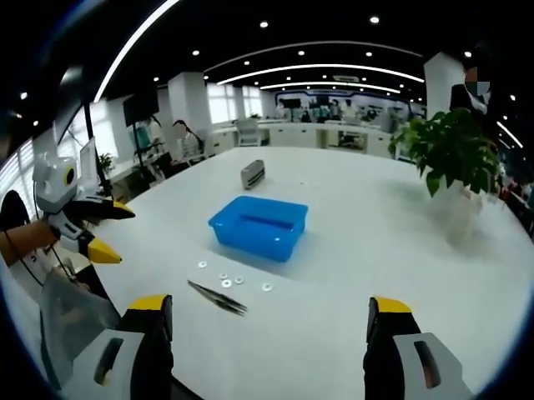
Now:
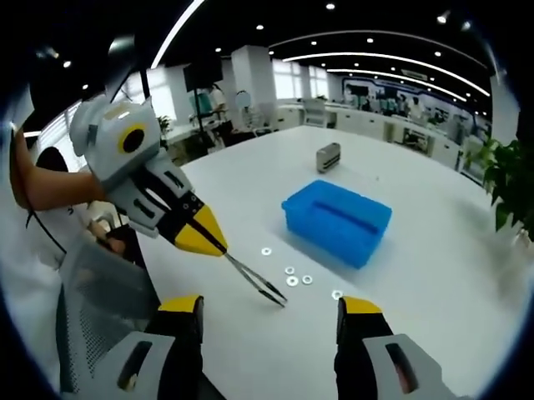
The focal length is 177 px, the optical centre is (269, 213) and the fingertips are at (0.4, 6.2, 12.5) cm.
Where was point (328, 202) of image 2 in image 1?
[251, 212]
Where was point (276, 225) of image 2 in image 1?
[209, 241]
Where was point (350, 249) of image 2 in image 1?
[273, 248]
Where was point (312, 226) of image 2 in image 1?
[238, 235]
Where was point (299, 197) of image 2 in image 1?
[225, 214]
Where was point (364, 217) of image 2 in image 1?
[283, 218]
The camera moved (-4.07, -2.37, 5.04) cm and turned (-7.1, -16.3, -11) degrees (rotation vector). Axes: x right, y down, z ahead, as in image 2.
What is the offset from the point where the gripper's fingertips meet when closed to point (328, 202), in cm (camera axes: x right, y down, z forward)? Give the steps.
Same point in image 1: (251, 212)
Lens distortion: too large to triangulate
Estimated depth ≈ 35.2 cm
Right of the camera ≈ 12.3 cm
Down from the camera ≈ -2.3 cm
From the fingertips = (right, down, depth) - fingertips = (12.3, -2.3, 35.2) - (0.4, 6.2, 12.5) = (11.9, -8.5, 22.7) cm
Would closing now pinch that exact spot? no
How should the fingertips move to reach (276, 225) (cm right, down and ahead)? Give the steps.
Same point in image 1: (209, 241)
Lens distortion: too large to triangulate
Estimated depth ≈ 33.3 cm
Right of the camera = (x - centre x) × depth / focal length = (276 - 269) × 33.3 / 177 = 1.3 cm
Down from the camera = (y - centre y) × depth / focal length = (225 - 213) × 33.3 / 177 = 2.3 cm
From the fingertips = (right, down, depth) - fingertips = (1.3, 2.3, 33.3) - (0.4, 6.2, 12.5) = (0.9, -3.9, 20.8) cm
Would closing now pinch that exact spot? no
